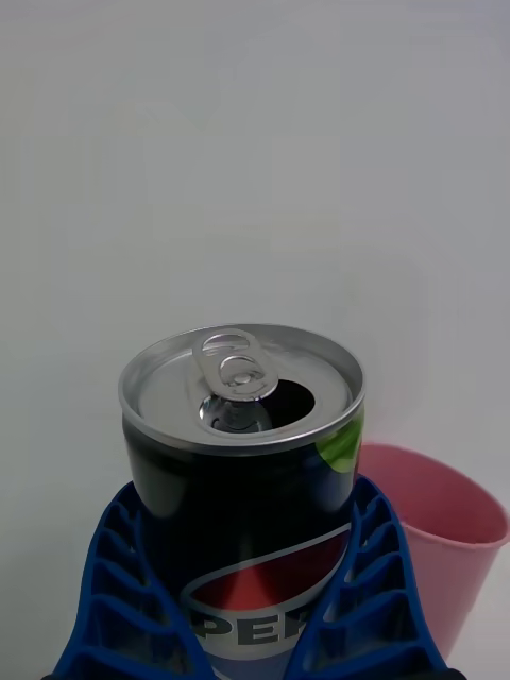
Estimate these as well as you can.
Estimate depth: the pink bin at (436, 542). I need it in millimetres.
Depth: 335 mm.
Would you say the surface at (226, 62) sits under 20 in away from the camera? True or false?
True
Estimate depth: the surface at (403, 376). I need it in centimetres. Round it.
48 cm, roughly.
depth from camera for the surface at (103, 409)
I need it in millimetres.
Approximately 310 mm.
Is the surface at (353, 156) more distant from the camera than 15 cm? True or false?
True
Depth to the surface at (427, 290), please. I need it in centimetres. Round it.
About 46 cm from the camera.
